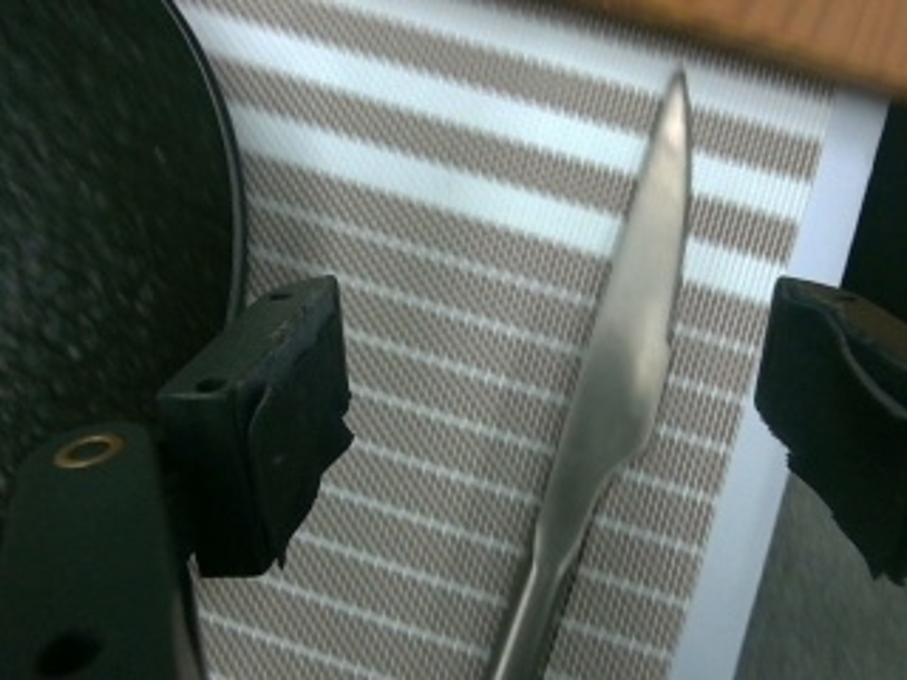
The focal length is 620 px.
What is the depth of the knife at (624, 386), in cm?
15.7
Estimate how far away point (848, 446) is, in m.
0.09
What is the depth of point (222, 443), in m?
0.07
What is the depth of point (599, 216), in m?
0.16
